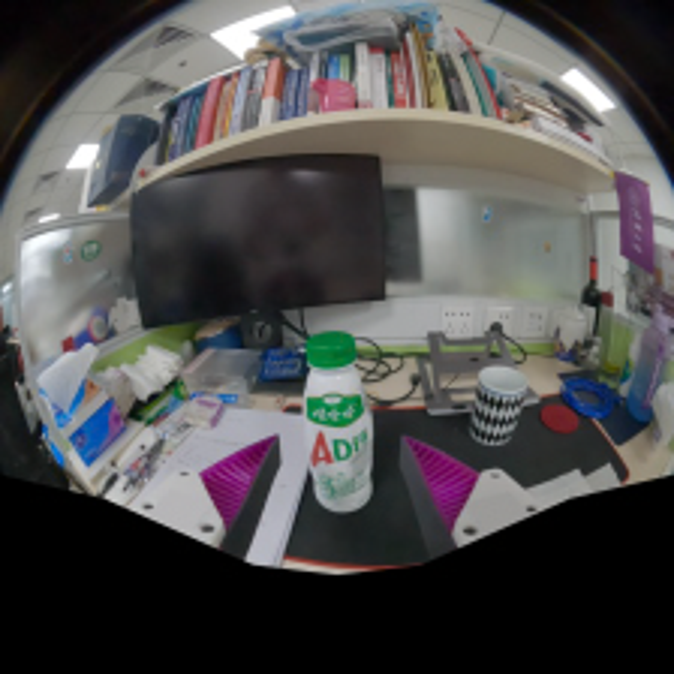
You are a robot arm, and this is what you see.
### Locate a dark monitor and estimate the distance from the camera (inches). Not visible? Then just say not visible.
(266, 242), 18.9 inches

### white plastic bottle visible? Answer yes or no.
Yes

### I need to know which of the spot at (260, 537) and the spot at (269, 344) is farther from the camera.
spot at (269, 344)

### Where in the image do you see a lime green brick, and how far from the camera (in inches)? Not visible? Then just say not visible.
not visible

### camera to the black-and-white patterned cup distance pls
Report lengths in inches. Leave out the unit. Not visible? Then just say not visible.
11.4

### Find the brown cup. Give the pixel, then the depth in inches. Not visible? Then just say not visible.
not visible

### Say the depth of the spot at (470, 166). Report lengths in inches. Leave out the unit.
18.3

